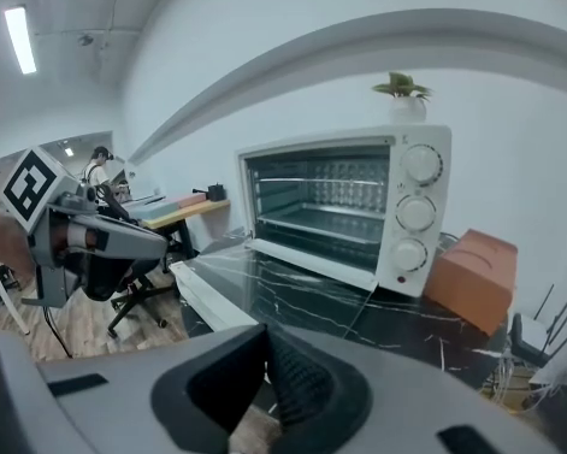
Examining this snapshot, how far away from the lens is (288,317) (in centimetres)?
26.5

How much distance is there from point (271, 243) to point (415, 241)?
1.001ft

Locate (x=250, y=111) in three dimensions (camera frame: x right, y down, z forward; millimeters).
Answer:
(-187, -697, 980)

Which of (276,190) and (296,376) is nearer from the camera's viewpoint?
(296,376)

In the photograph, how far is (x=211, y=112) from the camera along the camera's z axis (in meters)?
1.181

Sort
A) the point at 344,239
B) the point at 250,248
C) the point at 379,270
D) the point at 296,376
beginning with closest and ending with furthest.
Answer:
the point at 296,376, the point at 379,270, the point at 344,239, the point at 250,248

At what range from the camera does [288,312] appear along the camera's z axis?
27.5cm

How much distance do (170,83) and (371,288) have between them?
6.328 ft

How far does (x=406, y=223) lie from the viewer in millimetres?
222

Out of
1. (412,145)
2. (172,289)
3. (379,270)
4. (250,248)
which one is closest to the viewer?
(412,145)

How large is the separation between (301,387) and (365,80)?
0.931 m

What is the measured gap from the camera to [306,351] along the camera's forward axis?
7.2cm

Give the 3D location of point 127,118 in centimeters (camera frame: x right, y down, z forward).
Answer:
(-252.8, -182.8, 213.4)

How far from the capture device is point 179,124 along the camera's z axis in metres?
1.468

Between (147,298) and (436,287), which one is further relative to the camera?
(147,298)

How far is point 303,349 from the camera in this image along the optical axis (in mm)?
73

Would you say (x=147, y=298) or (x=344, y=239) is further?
(x=147, y=298)

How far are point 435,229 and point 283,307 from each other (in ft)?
0.844

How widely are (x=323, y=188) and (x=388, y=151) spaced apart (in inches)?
13.17

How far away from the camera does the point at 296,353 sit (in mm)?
74

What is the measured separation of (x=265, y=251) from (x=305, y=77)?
85.0 cm

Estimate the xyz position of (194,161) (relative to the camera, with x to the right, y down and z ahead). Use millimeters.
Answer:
(-798, -597, 1486)

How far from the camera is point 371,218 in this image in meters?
0.464
